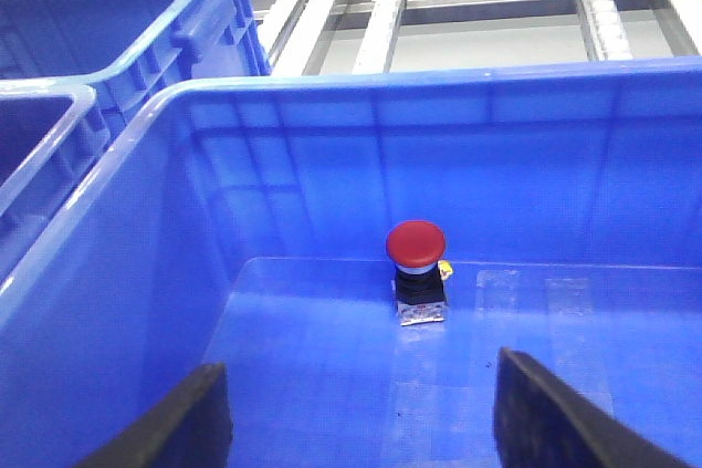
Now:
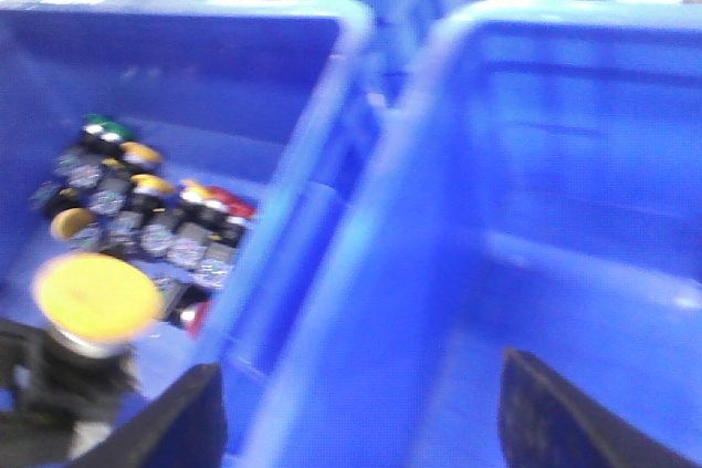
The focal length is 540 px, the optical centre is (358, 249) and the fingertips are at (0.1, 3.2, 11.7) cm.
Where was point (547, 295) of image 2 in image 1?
[272, 333]
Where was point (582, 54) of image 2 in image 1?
[266, 116]
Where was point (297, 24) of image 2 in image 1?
[35, 103]
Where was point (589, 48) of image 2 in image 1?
[270, 109]
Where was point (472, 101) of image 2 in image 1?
[190, 163]
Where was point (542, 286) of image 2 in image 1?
[267, 327]
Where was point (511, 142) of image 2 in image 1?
[234, 207]
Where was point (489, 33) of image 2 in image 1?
[195, 101]
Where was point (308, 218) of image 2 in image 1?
[18, 243]
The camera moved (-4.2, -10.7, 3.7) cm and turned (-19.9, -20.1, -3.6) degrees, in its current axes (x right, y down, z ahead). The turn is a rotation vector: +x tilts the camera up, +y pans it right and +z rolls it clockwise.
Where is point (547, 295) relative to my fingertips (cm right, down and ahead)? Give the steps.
Same point in image 1: (272, 333)
Lens distortion: small
Corrected for the turn = (272, 333) rotated by (19.9, 20.1, 3.6) degrees = (466, 142)
Disparity in y = 142 - 295 = -153 px
Pixels from centre = 142 - 249 = -107 px
Depth = (focal length · move down - pixels from centre · move ahead) / disparity = (540 · (-10.7) - (-107) · 3.7) / (-153) = (-5778 - (-395.9)) / (-153) = -5382.1 / (-153) = 35.2 cm
Right of the camera = (x - centre x) · depth / focal length = (547 - 358) · 35.2 / 540 = 12.3 cm
Down from the camera = (y - centre y) · depth / focal length = (295 - 249) · 35.2 / 540 = 3.0 cm
Offset = (right, down, depth) - fingertips = (12.3, 3.0, 35.2) - (0.1, 3.2, 11.7) = (12.2, -0.2, 23.5) cm
Between the fingers? no
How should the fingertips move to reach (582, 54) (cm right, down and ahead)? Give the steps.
Same point in image 1: (266, 116)
Lens distortion: small
Corrected for the turn = (266, 116) rotated by (19.9, 20.1, 3.6) degrees = (477, -115)
Disparity in y = -115 - 54 = -169 px
Pixels from centre = -115 - 249 = -364 px
Depth = (focal length · move down - pixels from centre · move ahead) / disparity = (540 · (-10.7) - (-364) · 3.7) / (-169) = (-5778 - (-1346.8)) / (-169) = -4431.2 / (-169) = 26.2 cm
Right of the camera ≈ 10.7 cm
Down from the camera ≈ -9.3 cm
Offset = (right, down, depth) - fingertips = (10.7, -9.3, 26.2) - (0.1, 3.2, 11.7) = (10.6, -12.5, 14.5) cm
Between the fingers? no
